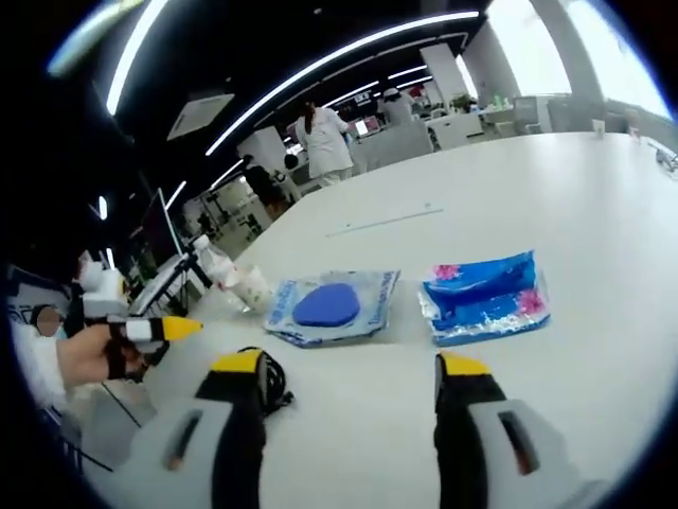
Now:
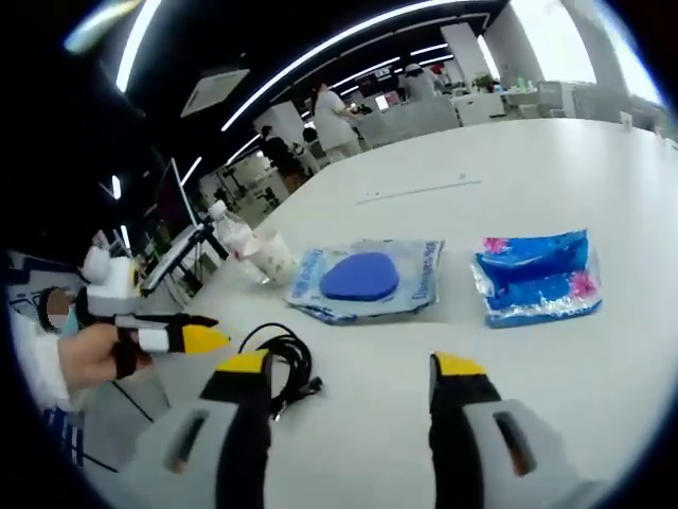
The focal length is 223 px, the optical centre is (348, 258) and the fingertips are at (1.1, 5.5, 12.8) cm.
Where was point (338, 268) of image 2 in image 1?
[308, 298]
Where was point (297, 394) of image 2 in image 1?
[274, 405]
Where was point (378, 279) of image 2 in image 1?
[342, 307]
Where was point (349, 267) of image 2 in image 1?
[318, 297]
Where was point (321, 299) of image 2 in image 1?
[294, 326]
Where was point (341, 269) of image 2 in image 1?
[311, 299]
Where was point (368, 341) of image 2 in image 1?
[333, 361]
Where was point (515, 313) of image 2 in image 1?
[458, 333]
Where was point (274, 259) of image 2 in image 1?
[253, 290]
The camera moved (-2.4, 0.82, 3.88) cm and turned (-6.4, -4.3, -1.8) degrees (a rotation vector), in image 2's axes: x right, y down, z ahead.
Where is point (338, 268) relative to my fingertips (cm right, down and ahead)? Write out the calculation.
Same point in image 1: (308, 298)
Lens distortion: too large to triangulate
Depth by eye ≈ 30.9 cm
Right of the camera = (x - centre x) * depth / focal length = (338 - 348) * 30.9 / 223 = -1.4 cm
Down from the camera = (y - centre y) * depth / focal length = (268 - 258) * 30.9 / 223 = 1.4 cm
From the fingertips = (right, down, depth) - fingertips = (-1.4, 1.4, 30.9) - (1.1, 5.5, 12.8) = (-2.5, -4.1, 18.1) cm
Would the fingertips close on that exact spot? no
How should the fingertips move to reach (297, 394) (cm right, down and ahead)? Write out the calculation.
Same point in image 1: (274, 405)
Lens distortion: too large to triangulate
Depth by eye ≈ 18.1 cm
Right of the camera ≈ -4.9 cm
Down from the camera ≈ 13.1 cm
From the fingertips = (right, down, depth) - fingertips = (-4.9, 13.1, 18.1) - (1.1, 5.5, 12.8) = (-6.0, 7.6, 5.3) cm
Would the fingertips close on that exact spot? no
